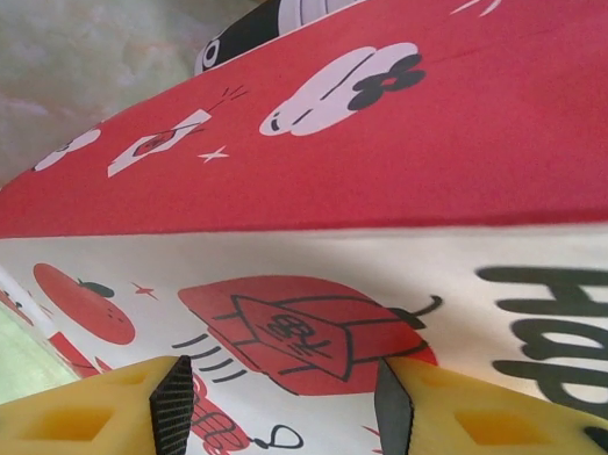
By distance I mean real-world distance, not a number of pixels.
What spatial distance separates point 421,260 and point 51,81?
25.0 cm

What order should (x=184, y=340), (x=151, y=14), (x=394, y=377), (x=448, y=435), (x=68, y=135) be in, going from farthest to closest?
(x=151, y=14) > (x=68, y=135) > (x=184, y=340) > (x=394, y=377) > (x=448, y=435)

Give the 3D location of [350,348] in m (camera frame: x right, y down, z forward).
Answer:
(0.009, 0.024, 0.092)

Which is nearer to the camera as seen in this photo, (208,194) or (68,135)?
(208,194)

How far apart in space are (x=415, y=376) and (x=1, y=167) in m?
0.23

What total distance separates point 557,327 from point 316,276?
0.04m

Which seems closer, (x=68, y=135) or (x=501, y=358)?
(x=501, y=358)

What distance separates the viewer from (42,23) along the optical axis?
238 mm

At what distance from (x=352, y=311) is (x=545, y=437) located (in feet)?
0.11

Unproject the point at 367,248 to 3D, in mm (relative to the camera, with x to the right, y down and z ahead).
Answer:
(10, 3, 71)

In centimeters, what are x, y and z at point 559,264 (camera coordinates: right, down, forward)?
(3.2, 0.4, 5.8)

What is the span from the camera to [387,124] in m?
0.08

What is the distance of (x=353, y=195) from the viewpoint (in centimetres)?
7.4

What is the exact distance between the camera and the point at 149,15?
0.29m

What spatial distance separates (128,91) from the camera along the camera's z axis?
27.8 cm

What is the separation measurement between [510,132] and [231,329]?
0.07 m

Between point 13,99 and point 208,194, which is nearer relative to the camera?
point 208,194

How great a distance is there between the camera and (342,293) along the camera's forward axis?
81 millimetres

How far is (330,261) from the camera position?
3.05 inches

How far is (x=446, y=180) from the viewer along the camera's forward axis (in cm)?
6.7

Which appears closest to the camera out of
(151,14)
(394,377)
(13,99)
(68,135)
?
(394,377)

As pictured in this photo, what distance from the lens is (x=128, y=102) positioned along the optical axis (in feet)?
0.91

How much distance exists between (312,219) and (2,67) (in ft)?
0.76
